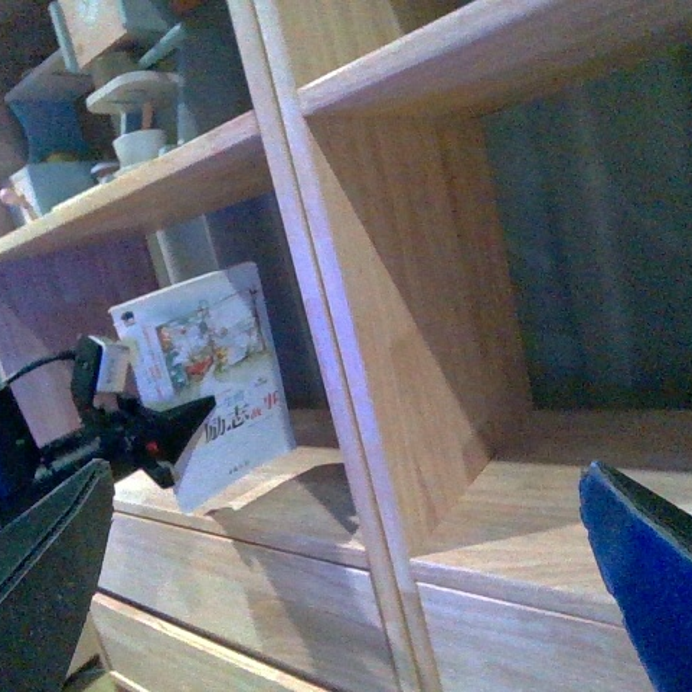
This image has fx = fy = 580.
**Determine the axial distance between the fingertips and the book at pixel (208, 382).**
About 342 millimeters.

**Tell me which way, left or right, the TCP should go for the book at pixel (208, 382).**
Left.

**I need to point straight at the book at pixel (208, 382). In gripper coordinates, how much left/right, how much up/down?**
Left by 85 millimeters, then down by 203 millimeters.

